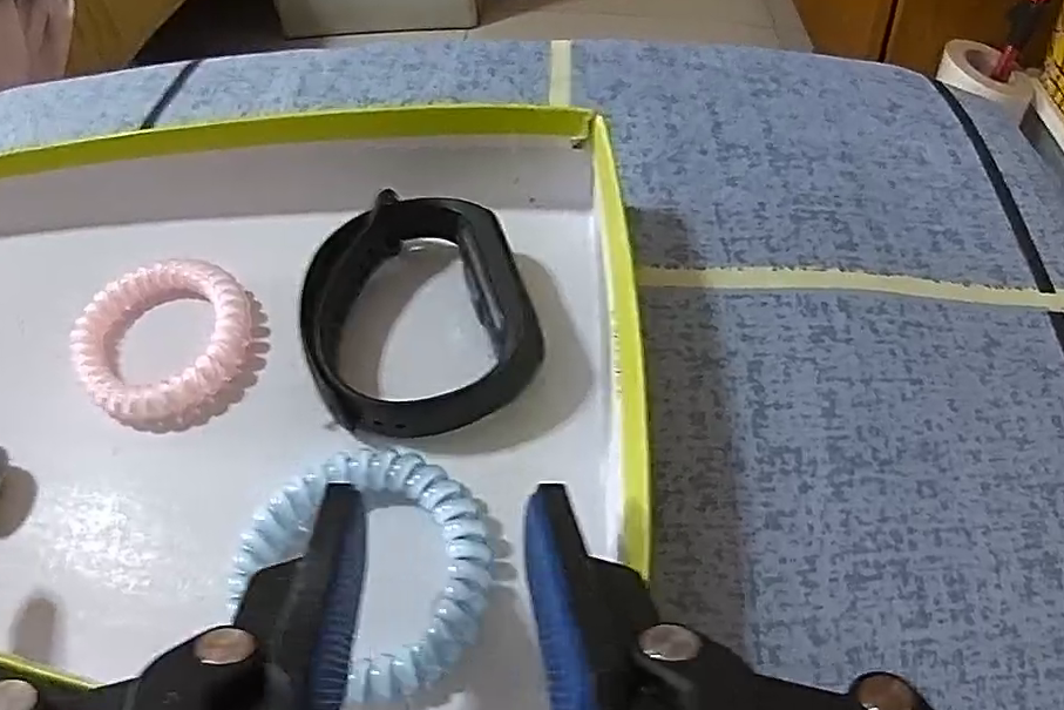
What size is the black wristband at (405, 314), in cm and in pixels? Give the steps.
True span ≈ 5.2 cm
Edges: (304, 354), (519, 271)
Span in the image = √((519 − 304)² + (354 − 271)²) = 230 px
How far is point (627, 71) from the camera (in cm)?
23.8
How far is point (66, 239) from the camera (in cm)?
22.1
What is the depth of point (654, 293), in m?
0.178
